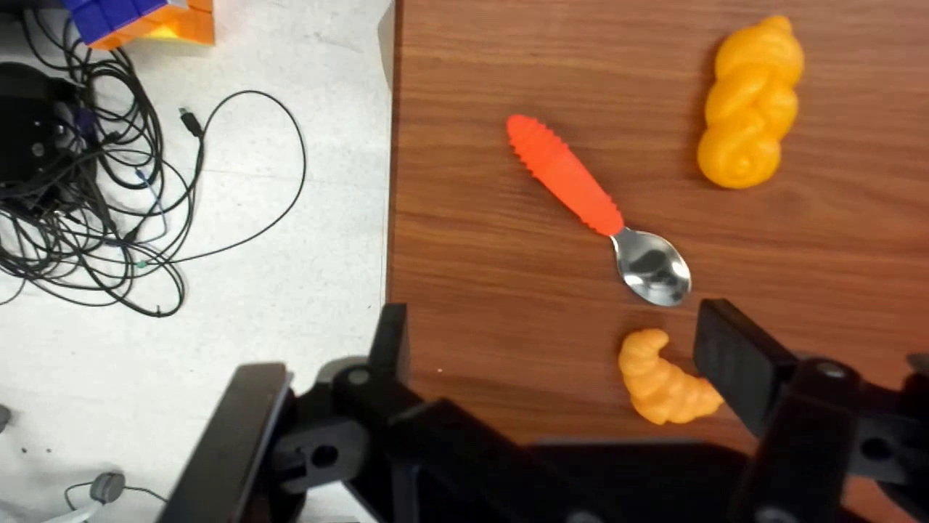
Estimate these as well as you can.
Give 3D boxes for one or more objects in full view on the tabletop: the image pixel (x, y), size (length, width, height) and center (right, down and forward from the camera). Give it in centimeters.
- yellow braided bread toy: [752, 104], [7.8, 3.8, 2.4], [13.8, -7.7, 26.2] cm
- spoon with red handle: [647, 263], [13.4, 3.0, 1.6], [7.4, -2.9, 28.8] cm

